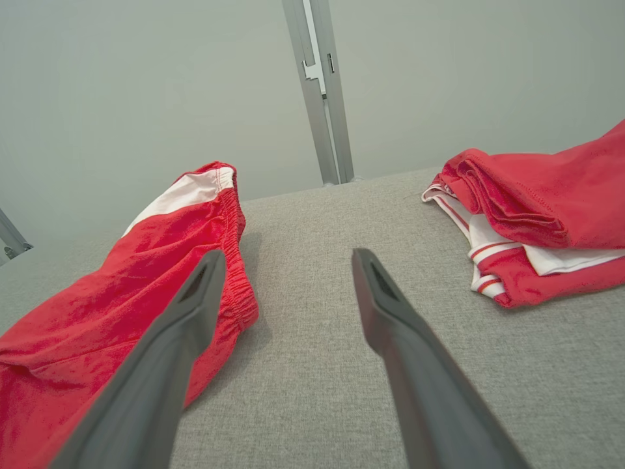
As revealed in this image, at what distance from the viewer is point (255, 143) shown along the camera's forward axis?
0.718 m

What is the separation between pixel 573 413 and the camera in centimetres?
16.8

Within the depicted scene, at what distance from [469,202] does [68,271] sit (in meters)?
0.473

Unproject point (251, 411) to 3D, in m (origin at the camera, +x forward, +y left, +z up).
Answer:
(0.196, 0.038, -0.110)

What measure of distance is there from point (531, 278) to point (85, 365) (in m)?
0.300

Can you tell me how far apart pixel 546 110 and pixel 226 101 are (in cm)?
63.7

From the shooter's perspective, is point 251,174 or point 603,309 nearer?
point 603,309

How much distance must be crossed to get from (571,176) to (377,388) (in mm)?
224

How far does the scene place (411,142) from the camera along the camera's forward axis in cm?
70.4

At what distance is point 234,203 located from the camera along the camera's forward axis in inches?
11.37

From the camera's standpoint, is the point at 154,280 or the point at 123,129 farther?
the point at 123,129

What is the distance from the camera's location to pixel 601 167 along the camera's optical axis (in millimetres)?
269

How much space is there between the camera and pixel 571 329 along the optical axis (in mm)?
203

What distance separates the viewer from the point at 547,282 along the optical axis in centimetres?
22.1

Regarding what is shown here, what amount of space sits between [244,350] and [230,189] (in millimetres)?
142

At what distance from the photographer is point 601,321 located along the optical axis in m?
0.203

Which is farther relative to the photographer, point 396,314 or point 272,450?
point 272,450

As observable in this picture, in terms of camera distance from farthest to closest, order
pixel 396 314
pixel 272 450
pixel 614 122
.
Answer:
pixel 614 122
pixel 272 450
pixel 396 314

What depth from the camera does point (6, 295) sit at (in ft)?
1.259

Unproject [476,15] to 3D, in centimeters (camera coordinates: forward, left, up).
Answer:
(57.8, -28.5, 38.2)

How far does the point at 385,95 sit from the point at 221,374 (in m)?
0.612

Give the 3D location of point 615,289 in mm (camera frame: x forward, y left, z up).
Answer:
(219, -193, -35)

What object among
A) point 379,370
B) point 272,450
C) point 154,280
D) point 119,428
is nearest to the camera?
point 119,428
